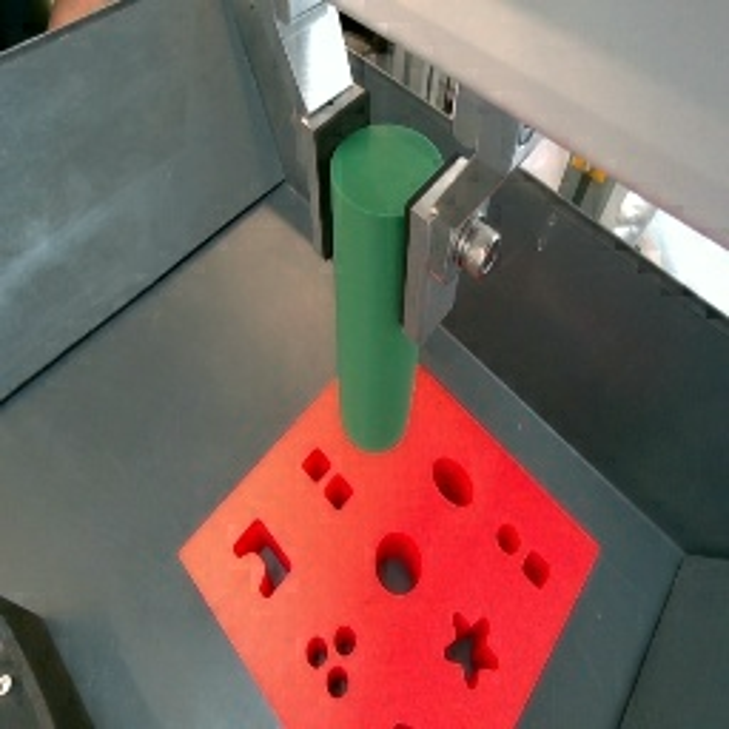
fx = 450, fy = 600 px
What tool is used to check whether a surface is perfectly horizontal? A spirit level
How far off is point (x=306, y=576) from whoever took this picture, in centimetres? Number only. 32.5
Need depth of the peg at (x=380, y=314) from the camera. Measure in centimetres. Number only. 13.7
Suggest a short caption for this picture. Gripper holding a green cylinder over a red board
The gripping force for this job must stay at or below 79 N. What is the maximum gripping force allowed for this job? The maximum gripping force allowed is 79 N.
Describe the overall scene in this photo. A metal two-jaw gripper holds a green cylinder upright above a flat red board with holes of various shapes, including round, square and star-shaped ones. The board lies on the floor of a dark grey bin with sloping or raised sides. Some blurry equipment can be seen beyond the bin's edge.
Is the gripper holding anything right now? Yes, it is holding a green cylinder between its two jaws.
